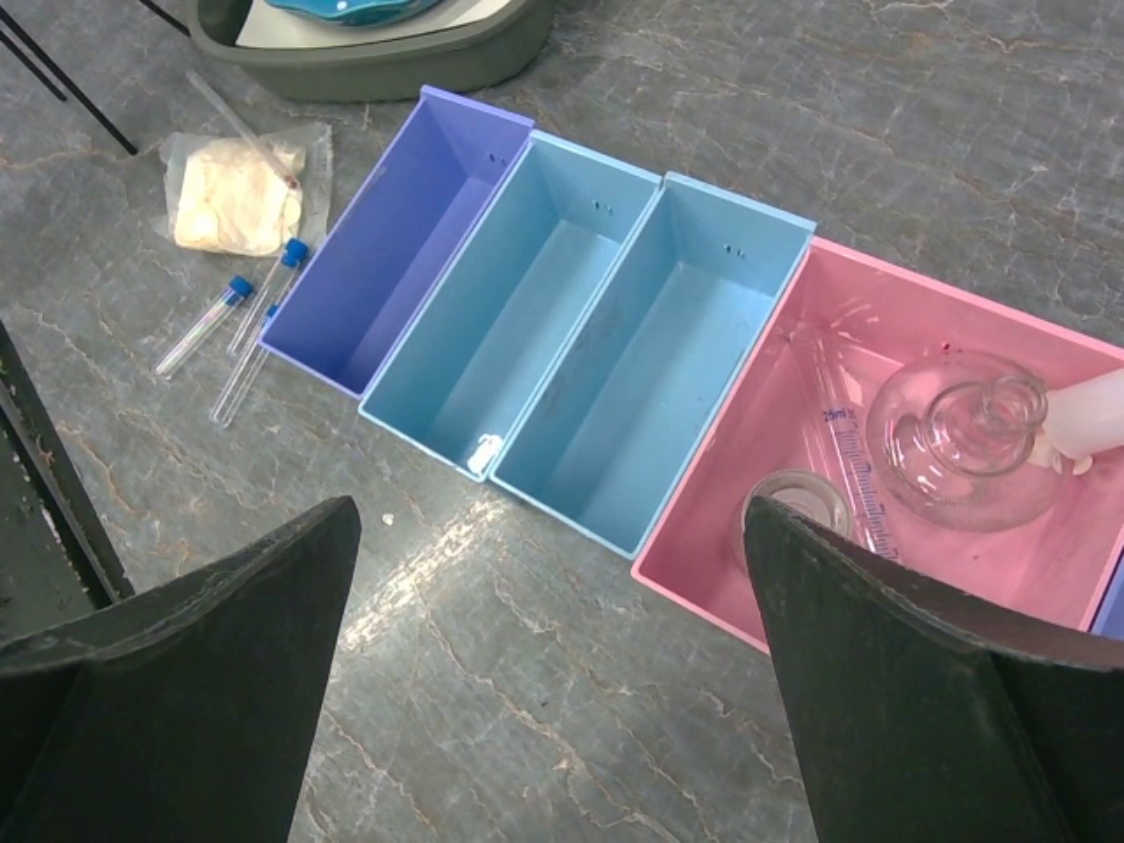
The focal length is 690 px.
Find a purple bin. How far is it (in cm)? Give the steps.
Location: (383, 255)
Edge pixels: (309, 371), (482, 106)
Apparent size = sqrt((482 - 309)^2 + (371 - 106)^2) = 316 px
Physical size: about 17.3 cm
Distance = focal length * physical size / apparent size = 690 * 17.3 / 316 = 37.8 cm
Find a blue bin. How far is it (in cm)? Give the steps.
Location: (599, 452)
Edge pixels: (562, 517), (739, 197)
Apparent size = sqrt((739 - 562)^2 + (517 - 197)^2) = 366 px
Physical size: about 17.8 cm
Distance = focal length * physical size / apparent size = 690 * 17.8 / 366 = 33.6 cm
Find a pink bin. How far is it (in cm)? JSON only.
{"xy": [1047, 569], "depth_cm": 28.8}
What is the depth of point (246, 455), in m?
0.416
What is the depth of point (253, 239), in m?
0.453
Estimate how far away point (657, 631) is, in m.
0.336
